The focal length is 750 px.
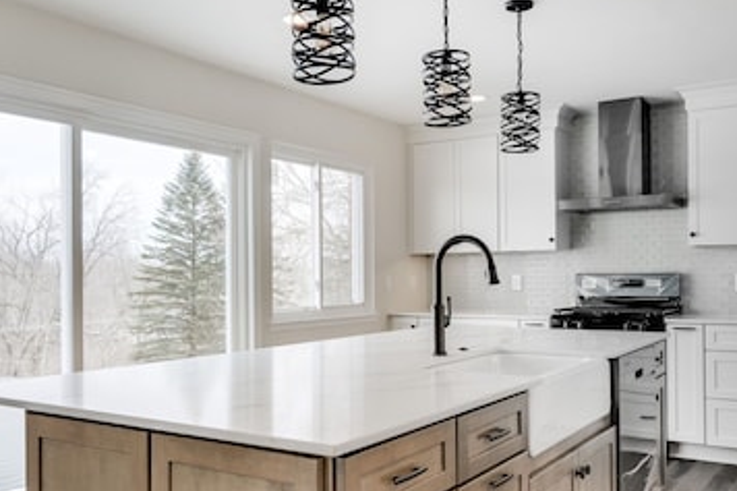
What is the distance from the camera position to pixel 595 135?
5.76 meters

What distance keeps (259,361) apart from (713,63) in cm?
340

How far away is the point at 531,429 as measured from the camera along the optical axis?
2.10m

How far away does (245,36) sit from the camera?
3.93m

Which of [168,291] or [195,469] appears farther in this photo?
[168,291]

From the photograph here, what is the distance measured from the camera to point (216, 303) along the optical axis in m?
4.49

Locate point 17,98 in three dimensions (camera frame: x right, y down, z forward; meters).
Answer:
(-1.58, -0.66, 3.42)

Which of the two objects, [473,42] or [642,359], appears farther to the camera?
[473,42]

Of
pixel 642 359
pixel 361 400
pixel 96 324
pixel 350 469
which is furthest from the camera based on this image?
pixel 96 324

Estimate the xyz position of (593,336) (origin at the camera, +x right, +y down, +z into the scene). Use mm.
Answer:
(1015, 415, 3402)

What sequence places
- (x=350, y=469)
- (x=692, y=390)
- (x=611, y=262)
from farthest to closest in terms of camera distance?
(x=611, y=262) → (x=692, y=390) → (x=350, y=469)

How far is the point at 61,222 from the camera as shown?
144 inches

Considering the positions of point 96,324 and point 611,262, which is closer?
point 96,324

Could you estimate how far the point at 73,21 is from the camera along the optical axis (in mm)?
3672

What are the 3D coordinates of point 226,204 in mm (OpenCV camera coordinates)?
(-862, -246, 4598)

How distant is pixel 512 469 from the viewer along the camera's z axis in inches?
78.1

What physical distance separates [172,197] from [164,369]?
2.03 metres

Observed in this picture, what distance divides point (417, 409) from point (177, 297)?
282cm

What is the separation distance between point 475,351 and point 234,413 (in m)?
1.34

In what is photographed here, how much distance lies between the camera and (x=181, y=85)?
425 centimetres

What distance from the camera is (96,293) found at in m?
3.77

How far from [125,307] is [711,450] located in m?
3.66

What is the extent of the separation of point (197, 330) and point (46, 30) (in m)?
1.75
